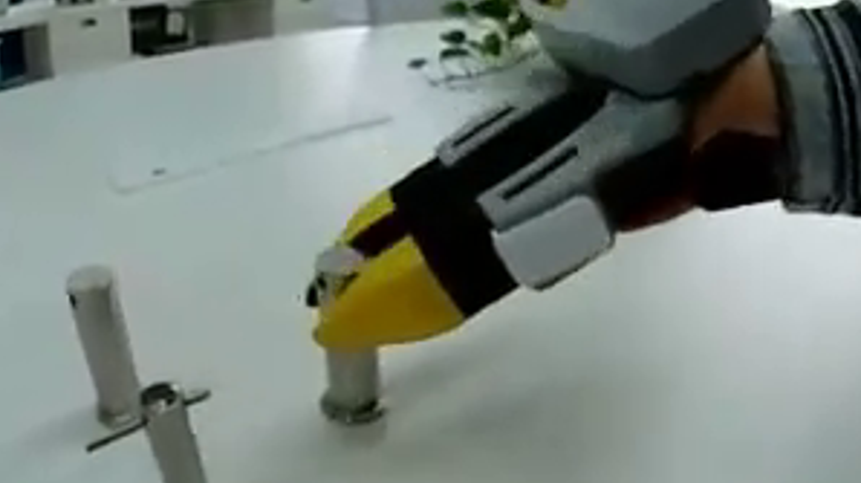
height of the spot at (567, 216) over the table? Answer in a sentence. It's 0.105 meters up.
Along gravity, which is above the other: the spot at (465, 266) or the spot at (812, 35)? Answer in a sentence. The spot at (812, 35) is higher.
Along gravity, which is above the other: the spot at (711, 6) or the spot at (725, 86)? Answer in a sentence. The spot at (711, 6) is higher.
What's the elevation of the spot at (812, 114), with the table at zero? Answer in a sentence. It's 0.142 meters up.
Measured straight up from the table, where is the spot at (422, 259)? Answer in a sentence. It's 0.085 meters up.
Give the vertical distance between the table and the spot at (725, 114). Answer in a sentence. It's 0.136 meters up.
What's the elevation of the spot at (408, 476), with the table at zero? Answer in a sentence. Its height is 0.000 meters.
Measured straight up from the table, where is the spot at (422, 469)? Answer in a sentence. It's 0.000 meters up.
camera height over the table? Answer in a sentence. It's 0.173 meters up.
